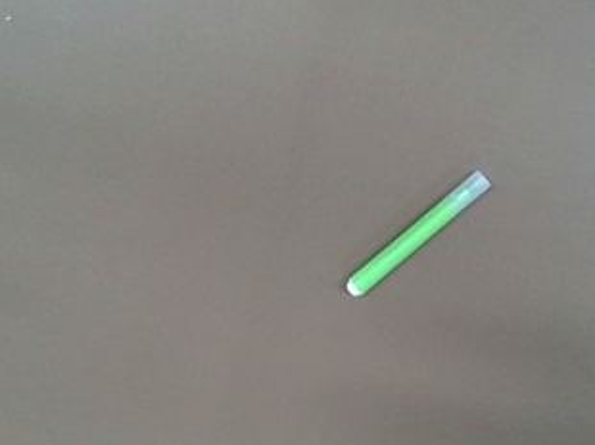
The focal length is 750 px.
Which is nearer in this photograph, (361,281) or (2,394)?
(361,281)

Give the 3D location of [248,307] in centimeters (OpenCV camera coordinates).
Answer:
(-3.8, 6.7, 58.2)

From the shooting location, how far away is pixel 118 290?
1.915ft

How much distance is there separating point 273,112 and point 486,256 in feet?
0.641

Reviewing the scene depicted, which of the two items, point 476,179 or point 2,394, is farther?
point 2,394

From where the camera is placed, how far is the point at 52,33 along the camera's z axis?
55.1 centimetres

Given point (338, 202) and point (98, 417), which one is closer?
point (338, 202)

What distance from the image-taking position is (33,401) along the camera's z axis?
23.74 inches

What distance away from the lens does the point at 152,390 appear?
597mm

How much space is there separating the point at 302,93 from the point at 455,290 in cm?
19.1

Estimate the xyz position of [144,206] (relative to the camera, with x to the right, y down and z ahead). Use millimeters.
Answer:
(-116, -12, 571)

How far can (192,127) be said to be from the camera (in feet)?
1.834

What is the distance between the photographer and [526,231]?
0.563 metres

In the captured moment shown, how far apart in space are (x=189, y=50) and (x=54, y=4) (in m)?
0.103

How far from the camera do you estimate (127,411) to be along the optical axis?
0.601 metres

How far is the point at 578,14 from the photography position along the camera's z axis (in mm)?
534

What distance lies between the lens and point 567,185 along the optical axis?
0.556 m

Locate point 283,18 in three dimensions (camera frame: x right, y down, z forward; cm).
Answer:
(-1.0, -14.8, 54.2)

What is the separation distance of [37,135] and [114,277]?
12.2cm

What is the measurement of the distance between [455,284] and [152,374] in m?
0.251

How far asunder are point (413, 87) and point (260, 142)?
121mm
